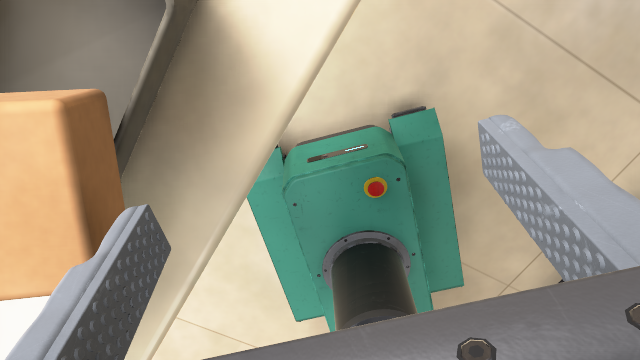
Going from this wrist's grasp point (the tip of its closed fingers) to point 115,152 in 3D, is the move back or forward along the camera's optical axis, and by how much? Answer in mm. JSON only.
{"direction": "forward", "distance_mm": 43}

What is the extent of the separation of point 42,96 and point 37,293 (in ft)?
0.228

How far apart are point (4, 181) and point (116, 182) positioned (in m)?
0.048

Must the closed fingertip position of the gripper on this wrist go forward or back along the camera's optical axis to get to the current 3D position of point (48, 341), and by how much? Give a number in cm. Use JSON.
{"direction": "back", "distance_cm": 5.2}

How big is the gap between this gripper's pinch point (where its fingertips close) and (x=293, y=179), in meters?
0.761

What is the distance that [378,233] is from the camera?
3.163 feet

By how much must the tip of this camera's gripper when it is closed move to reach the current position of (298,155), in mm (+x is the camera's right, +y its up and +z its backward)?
(-45, 56, -838)

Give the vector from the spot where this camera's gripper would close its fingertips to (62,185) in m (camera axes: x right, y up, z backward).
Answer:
(-0.084, 0.001, 0.001)

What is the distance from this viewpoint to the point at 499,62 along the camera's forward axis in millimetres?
1045

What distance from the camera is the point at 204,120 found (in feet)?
0.814

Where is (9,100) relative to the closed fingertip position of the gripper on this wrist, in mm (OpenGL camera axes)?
(-99, 29, 6)

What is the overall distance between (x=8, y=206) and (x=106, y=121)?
0.051m

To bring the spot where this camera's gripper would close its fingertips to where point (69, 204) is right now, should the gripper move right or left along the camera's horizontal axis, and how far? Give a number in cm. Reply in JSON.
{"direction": "left", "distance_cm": 8.3}

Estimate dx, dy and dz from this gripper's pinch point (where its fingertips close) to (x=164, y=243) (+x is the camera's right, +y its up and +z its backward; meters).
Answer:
(-0.052, -0.019, -0.003)

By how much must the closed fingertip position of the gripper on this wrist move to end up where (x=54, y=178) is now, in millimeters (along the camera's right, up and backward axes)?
(-87, 3, 2)

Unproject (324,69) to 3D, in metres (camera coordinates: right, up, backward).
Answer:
(0.010, 0.254, -1.041)

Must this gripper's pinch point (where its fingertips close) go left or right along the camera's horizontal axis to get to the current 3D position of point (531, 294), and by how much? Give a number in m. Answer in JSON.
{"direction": "right", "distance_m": 0.031}

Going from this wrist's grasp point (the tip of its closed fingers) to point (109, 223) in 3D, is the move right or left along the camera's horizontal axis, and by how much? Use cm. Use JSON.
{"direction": "left", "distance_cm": 8.2}

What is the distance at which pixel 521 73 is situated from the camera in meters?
1.059

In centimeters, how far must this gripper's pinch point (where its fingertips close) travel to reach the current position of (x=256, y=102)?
10.7
